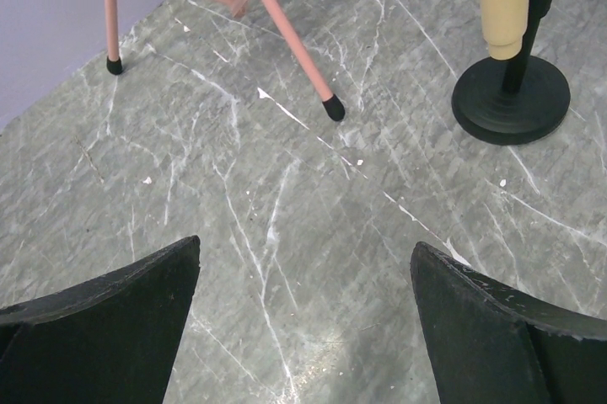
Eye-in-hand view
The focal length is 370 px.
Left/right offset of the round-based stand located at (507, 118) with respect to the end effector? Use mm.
Around 192 millimeters right.
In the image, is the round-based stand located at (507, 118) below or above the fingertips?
In the image, the round-based stand located at (507, 118) is above the fingertips.
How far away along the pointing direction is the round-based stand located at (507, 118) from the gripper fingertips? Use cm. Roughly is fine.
That'd be 22 centimeters.
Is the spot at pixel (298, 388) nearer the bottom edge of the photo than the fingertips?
Yes.
